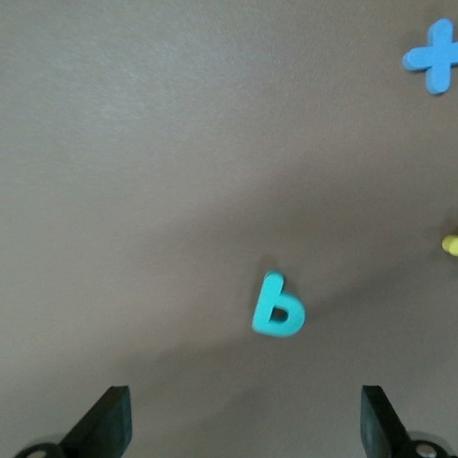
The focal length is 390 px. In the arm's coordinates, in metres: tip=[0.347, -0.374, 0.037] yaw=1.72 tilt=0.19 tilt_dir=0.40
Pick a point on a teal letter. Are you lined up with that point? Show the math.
Teal letter: at (271, 298)
Spot straight below the gripper: (247, 339)
Error right in the image ≈ 0.013 m
Error up in the image ≈ 0.025 m
Image right, in the arm's axes = (cos(yaw), sin(yaw)) = (cos(1.72), sin(1.72)) = (-0.149, 0.989)
Image up, in the arm's axes = (-sin(yaw), cos(yaw)) = (-0.989, -0.149)
Move = error right × image right + error up × image up = 0.013 × (-0.149, 0.989) + 0.025 × (-0.989, -0.149) = (-0.027, 0.009) m
New position = tip + move = (0.347, -0.374) + (-0.027, 0.009) = (0.320, -0.365) m
Distance to move = √((-0.027)² + 0.009²) = 0.028 m
Lined up (within 0.02 m)? 0.028 ≥ 0.02, so no
